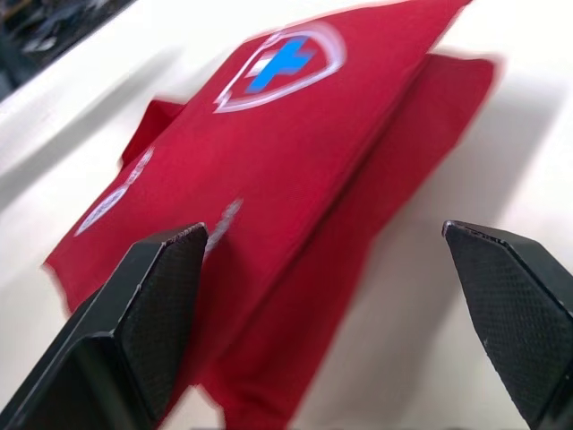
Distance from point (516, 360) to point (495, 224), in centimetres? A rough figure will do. Approximately 8 cm
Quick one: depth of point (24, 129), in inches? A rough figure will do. Approximately 17 in
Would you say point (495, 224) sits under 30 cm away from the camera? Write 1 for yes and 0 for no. 1
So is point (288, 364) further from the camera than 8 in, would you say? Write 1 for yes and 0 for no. 0
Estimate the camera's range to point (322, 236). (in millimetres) Approximately 103 mm
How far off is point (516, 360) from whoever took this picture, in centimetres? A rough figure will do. Approximately 7 cm
